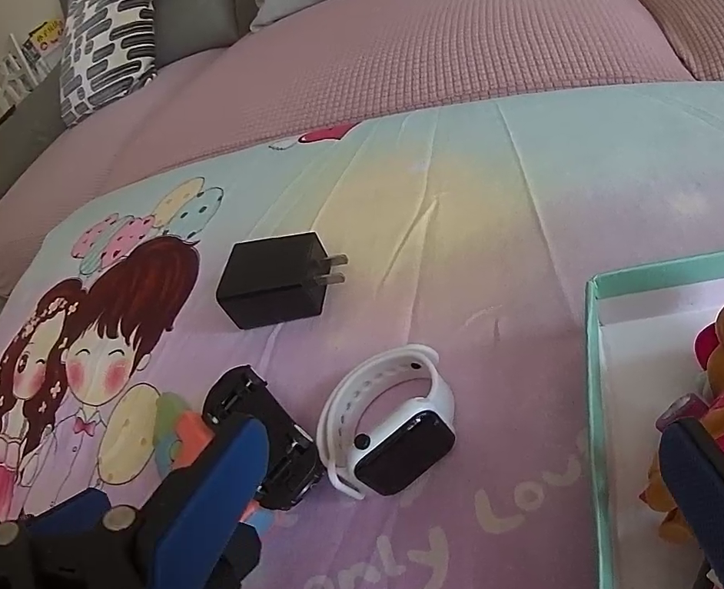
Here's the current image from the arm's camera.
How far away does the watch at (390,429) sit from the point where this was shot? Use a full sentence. The watch at (390,429) sits 15.5cm from the camera.
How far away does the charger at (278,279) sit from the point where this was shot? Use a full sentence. The charger at (278,279) sits 23.3cm from the camera.
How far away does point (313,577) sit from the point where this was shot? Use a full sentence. Point (313,577) sits 16.3cm from the camera.
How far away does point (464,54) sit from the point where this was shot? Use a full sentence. Point (464,54) sits 38.4cm from the camera.
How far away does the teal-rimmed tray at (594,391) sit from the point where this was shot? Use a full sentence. The teal-rimmed tray at (594,391) sits 13.1cm from the camera.
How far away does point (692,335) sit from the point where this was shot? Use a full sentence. Point (692,335) sits 14.6cm from the camera.
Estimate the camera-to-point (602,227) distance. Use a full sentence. Point (602,227) sits 19.8cm from the camera.
